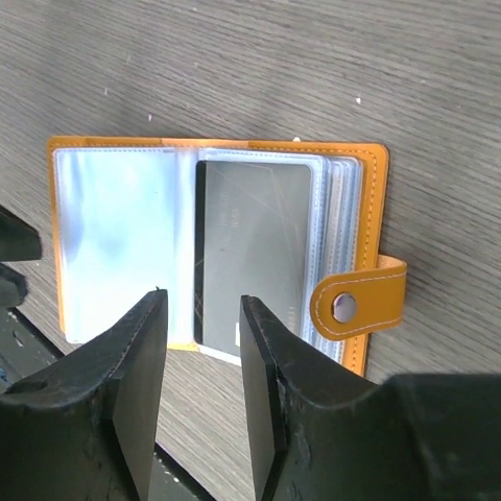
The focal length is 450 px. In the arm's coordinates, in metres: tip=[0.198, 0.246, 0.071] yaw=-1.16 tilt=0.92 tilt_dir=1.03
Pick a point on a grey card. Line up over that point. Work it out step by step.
Grey card: at (256, 218)
Spot straight below the gripper: (269, 277)
Gap right in the picture ≈ -0.007 m
Gap up in the picture ≈ 0.025 m
Picture right, in the arm's axes = (cos(yaw), sin(yaw)) = (cos(-1.16), sin(-1.16)) = (0.399, -0.917)
Picture up, in the arm's axes = (-sin(yaw), cos(yaw)) = (0.917, 0.399)
Move = gap right × picture right + gap up × picture up = -0.007 × (0.399, -0.917) + 0.025 × (0.917, 0.399) = (0.020, 0.016) m
Goal = tip + move = (0.198, 0.246) + (0.020, 0.016) = (0.218, 0.262) m
Length of the move = √(0.020² + 0.016²) = 0.026 m
Lined up before the move (within 0.02 m)? 0.026 ≥ 0.02, so no
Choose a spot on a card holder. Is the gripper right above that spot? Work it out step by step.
Card holder: at (139, 258)
Spot straight below the gripper: (269, 277)
Gap right in the picture ≈ -0.062 m
Gap up in the picture ≈ 0.003 m
Picture right, in the arm's axes = (cos(yaw), sin(yaw)) = (cos(-1.16), sin(-1.16)) = (0.399, -0.917)
Picture up, in the arm's axes = (-sin(yaw), cos(yaw)) = (0.917, 0.399)
Move = gap right × picture right + gap up × picture up = -0.062 × (0.399, -0.917) + 0.003 × (0.917, 0.399) = (-0.022, 0.058) m
Goal = tip + move = (0.198, 0.246) + (-0.022, 0.058) = (0.176, 0.304) m
Length of the move = √((-0.022)² + 0.058²) = 0.062 m
Lined up (within 0.02 m)? 0.062 ≥ 0.02, so no
